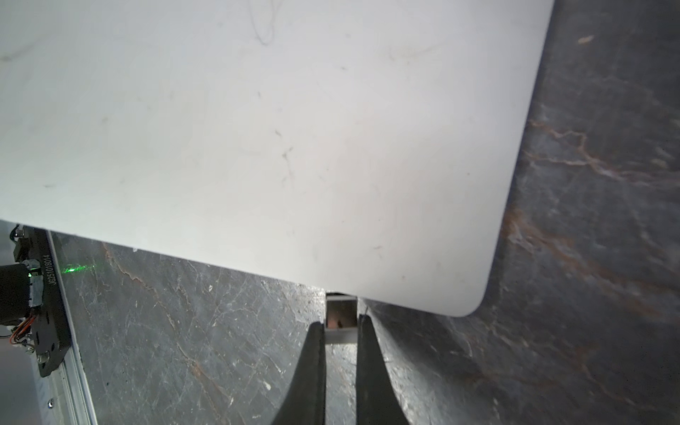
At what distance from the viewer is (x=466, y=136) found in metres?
0.091

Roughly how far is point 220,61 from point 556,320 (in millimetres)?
151

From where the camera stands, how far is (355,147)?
8.8cm

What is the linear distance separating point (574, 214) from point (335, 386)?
12.4 centimetres

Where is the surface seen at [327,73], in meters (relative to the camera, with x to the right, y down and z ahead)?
(-0.003, -0.046, 0.088)

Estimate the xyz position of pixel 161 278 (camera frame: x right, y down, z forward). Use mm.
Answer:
(-144, 57, 198)

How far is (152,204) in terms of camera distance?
0.083 meters

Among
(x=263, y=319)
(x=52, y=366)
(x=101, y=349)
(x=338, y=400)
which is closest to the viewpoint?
(x=338, y=400)

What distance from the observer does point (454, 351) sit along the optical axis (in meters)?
0.099

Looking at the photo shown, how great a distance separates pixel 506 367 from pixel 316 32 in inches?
5.46

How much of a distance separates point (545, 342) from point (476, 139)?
0.074m

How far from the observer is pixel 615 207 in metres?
0.079

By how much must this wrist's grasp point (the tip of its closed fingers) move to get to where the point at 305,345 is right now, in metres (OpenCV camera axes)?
(-0.010, -0.007, -0.015)

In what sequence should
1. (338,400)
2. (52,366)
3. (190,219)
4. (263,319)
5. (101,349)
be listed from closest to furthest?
(190,219) < (338,400) < (263,319) < (101,349) < (52,366)

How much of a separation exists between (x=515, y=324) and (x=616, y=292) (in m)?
0.031

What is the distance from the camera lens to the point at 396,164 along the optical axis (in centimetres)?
8.9

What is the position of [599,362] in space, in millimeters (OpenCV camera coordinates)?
(89, 49, 80)

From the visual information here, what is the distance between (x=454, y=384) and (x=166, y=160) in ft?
0.448

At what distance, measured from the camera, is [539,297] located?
8.7cm

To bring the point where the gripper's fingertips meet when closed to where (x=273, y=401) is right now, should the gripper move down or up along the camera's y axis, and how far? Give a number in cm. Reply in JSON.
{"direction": "down", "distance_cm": 5.7}

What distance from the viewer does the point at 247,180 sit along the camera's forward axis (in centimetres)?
8.6

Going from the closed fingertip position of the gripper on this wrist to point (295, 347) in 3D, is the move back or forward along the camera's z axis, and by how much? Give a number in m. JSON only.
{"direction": "forward", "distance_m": 0.039}

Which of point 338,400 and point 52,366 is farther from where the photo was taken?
point 52,366

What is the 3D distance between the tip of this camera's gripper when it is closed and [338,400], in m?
0.049

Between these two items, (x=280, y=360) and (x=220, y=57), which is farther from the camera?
(x=280, y=360)

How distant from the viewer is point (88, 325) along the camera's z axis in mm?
254

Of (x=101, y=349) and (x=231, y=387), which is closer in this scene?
(x=231, y=387)
